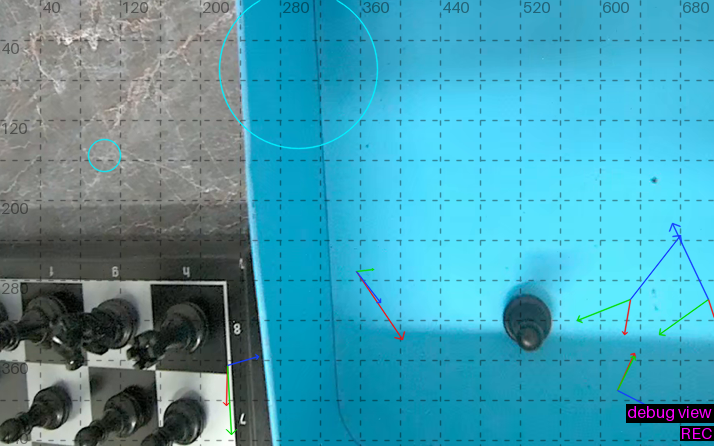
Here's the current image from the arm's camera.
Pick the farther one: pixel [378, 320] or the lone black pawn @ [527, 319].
Pixel [378, 320].

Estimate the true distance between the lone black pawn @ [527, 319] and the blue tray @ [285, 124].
95 mm.

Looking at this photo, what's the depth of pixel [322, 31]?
189 mm.

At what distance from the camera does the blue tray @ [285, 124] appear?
162 mm.

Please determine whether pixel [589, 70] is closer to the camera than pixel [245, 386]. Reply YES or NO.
YES.

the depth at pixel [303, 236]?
173 mm.

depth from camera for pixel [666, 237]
162 mm.

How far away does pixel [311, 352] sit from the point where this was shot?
177 mm.

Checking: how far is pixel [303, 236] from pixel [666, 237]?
117 mm.

